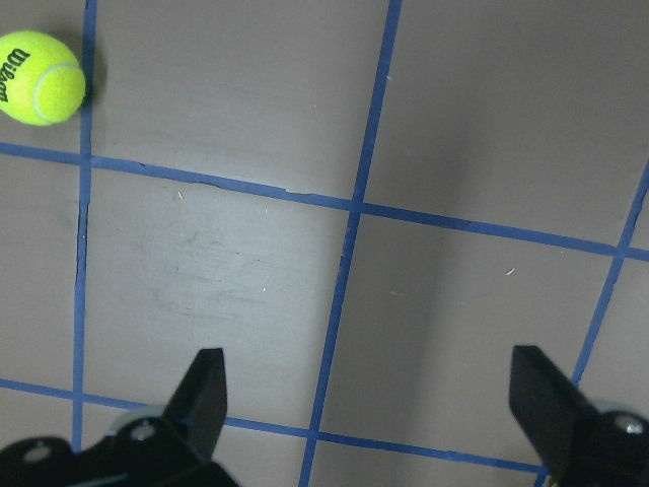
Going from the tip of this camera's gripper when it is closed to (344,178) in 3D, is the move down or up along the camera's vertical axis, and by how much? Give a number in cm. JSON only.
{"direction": "up", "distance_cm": 9.4}

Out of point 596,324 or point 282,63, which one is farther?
point 596,324

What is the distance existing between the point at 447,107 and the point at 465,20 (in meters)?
0.07

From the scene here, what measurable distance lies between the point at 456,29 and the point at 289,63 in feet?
0.45

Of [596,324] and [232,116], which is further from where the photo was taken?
[596,324]

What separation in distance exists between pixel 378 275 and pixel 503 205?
125 mm

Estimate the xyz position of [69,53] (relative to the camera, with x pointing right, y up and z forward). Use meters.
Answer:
(-0.200, 0.144, 0.360)

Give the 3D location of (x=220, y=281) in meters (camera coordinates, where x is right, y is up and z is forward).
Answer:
(-0.103, -0.037, 0.437)

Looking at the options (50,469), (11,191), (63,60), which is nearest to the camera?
(50,469)

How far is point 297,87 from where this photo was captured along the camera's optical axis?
391 millimetres

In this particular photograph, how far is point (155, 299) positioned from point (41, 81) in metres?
0.20

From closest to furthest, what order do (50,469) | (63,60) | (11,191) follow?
1. (50,469)
2. (63,60)
3. (11,191)

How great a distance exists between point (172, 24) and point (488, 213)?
1.003 ft

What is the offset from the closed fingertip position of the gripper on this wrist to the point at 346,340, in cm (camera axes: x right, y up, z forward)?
(0.1, -5.5, 29.1)

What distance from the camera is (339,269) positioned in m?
0.43

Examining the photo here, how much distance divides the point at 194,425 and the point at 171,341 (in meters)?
0.37

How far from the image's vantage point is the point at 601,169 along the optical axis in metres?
0.40

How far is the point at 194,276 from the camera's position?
436mm

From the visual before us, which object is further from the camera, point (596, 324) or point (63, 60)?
point (596, 324)

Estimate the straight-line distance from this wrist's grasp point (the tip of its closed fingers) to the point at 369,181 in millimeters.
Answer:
267

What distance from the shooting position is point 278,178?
0.41m

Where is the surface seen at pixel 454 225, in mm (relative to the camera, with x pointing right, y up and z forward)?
(108, 14, 418)

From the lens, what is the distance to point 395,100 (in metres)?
0.39

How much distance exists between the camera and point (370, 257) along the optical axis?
42.7cm

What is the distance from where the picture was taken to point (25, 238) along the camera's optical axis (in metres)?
0.43

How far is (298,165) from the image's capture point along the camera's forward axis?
0.41 meters

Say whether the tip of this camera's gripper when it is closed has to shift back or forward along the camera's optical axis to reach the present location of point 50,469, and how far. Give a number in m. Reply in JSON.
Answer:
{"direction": "back", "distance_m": 0.071}
